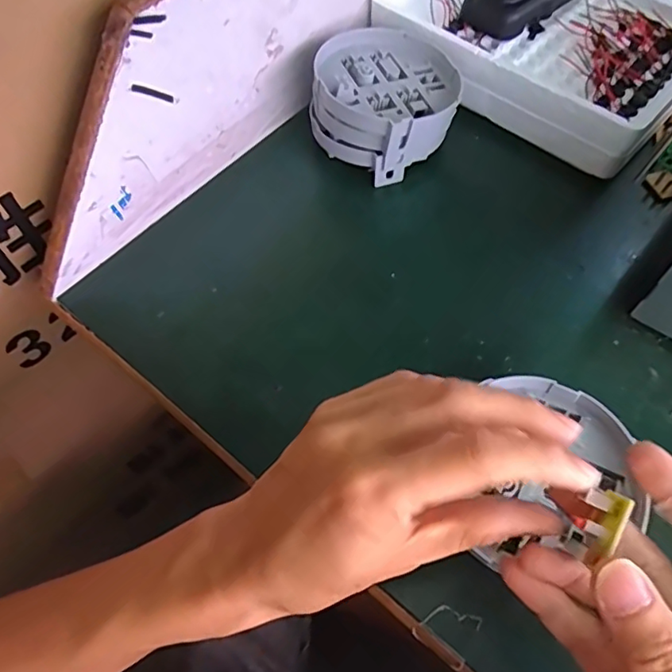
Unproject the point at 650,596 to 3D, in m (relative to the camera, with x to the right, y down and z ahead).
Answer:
(0.103, 0.085, 0.177)

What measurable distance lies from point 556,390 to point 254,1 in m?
0.30

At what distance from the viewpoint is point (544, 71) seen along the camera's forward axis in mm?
410

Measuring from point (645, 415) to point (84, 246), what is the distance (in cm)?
36.1

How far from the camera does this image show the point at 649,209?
0.40 metres

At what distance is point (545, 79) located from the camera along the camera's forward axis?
1.305ft

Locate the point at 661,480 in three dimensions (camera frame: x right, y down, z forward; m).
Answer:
(0.123, 0.054, 0.204)

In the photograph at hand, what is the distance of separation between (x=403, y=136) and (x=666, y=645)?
12.27 inches

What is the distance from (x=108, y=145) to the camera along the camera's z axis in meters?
0.32

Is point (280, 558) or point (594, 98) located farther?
point (594, 98)

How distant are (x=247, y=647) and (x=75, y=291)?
0.32m

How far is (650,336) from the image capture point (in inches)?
13.40

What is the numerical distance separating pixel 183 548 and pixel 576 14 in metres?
0.48

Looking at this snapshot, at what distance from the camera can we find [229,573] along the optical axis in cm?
22.3

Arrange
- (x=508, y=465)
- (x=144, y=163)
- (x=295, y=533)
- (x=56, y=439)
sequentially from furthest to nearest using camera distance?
1. (x=56, y=439)
2. (x=144, y=163)
3. (x=295, y=533)
4. (x=508, y=465)

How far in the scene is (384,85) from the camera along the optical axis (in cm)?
39.3

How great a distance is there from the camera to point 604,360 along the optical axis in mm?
335

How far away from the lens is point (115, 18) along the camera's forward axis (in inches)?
11.21

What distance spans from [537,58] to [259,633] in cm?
52.3

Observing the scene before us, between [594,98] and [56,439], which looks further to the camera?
[56,439]

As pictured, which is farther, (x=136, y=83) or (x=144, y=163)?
(x=144, y=163)

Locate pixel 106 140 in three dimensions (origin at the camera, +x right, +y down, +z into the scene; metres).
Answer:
(-0.134, -0.114, 0.316)

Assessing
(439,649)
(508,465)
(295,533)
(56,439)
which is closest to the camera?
(508,465)
